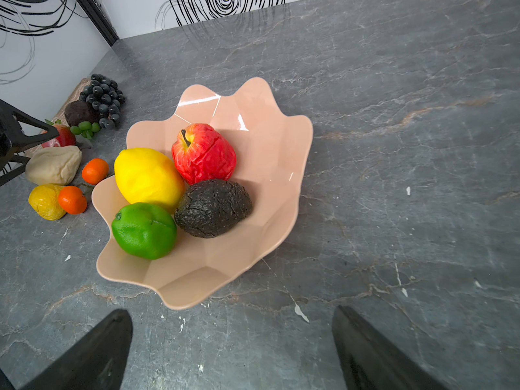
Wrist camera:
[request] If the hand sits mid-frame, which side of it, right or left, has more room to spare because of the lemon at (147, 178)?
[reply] Right.
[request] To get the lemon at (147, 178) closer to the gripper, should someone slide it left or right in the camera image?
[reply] Right.
